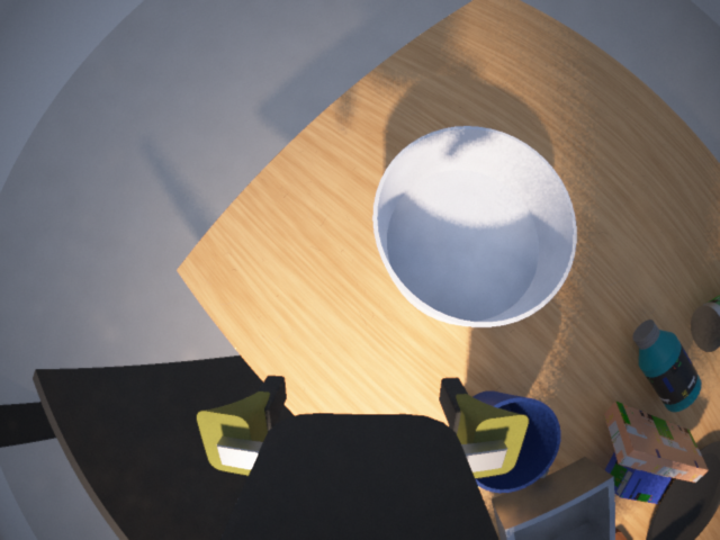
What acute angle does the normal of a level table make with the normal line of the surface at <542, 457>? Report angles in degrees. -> roughly 82 deg
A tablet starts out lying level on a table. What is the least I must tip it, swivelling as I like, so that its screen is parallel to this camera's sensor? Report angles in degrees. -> roughly 14 deg
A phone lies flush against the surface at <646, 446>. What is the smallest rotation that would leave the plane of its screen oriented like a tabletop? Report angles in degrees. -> roughly 58 deg
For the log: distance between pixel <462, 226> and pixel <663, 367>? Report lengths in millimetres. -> roughly 262 millimeters
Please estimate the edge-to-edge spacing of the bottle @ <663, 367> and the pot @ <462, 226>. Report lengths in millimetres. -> roughly 132 millimeters
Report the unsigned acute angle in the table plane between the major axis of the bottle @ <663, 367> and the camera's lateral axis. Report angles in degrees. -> roughly 47 deg
